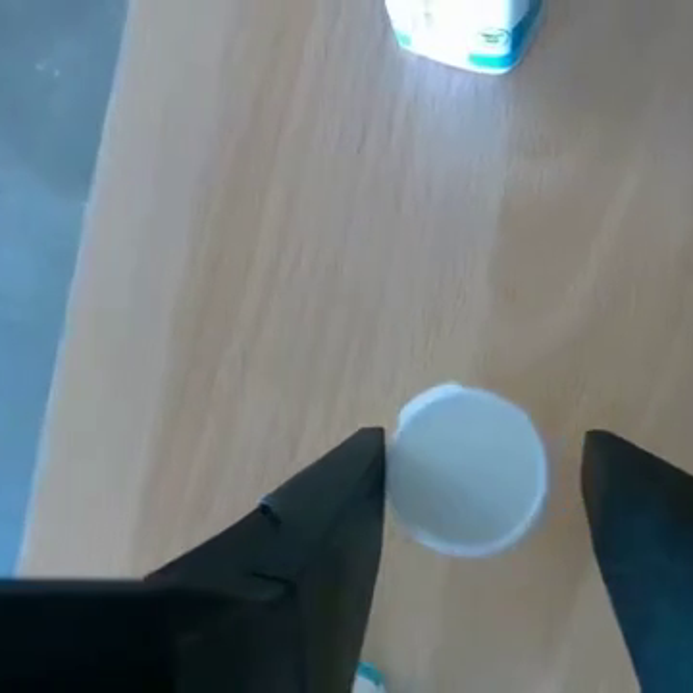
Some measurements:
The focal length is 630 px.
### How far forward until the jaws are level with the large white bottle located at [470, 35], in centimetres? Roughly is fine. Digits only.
7

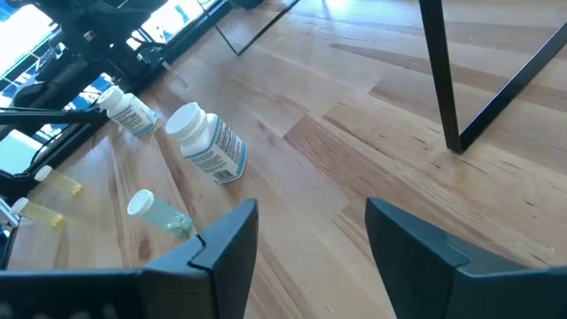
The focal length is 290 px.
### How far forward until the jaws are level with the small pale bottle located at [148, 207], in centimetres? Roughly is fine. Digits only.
14

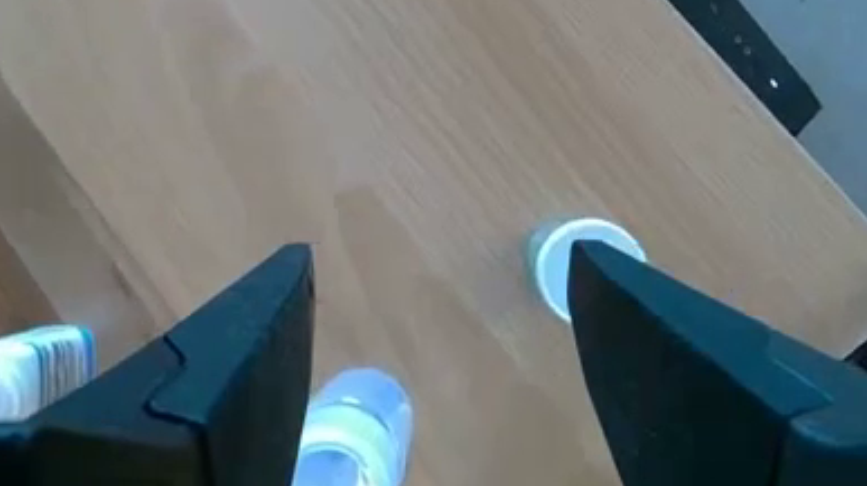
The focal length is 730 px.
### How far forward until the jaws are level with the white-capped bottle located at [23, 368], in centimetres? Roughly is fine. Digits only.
19

